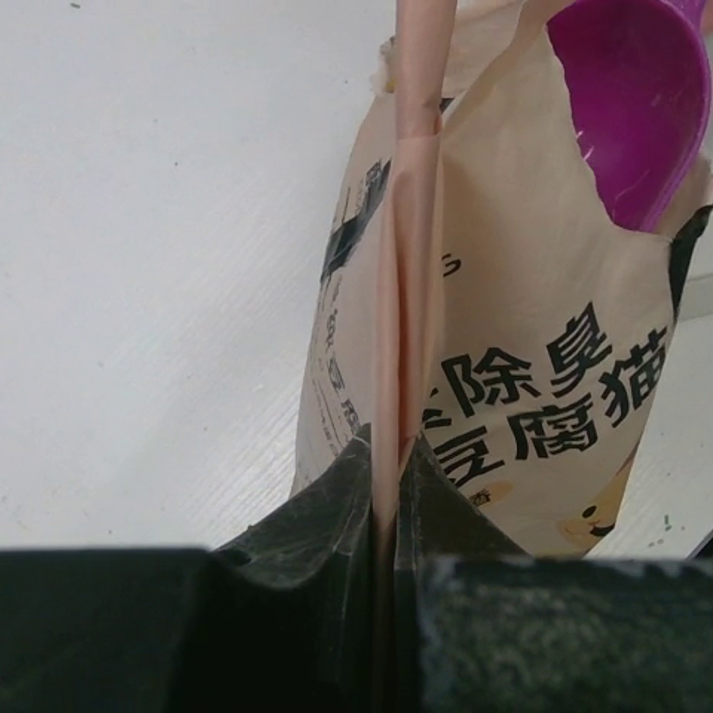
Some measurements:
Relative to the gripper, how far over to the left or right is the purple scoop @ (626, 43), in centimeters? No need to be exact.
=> Right: 6 cm
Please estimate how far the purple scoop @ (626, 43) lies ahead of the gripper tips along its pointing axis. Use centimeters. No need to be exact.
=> About 10 cm
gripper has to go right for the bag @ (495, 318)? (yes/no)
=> Yes
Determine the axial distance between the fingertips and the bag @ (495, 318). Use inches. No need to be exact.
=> About 1 in
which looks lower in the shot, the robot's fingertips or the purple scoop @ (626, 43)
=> The robot's fingertips
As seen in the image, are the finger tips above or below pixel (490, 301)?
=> Below
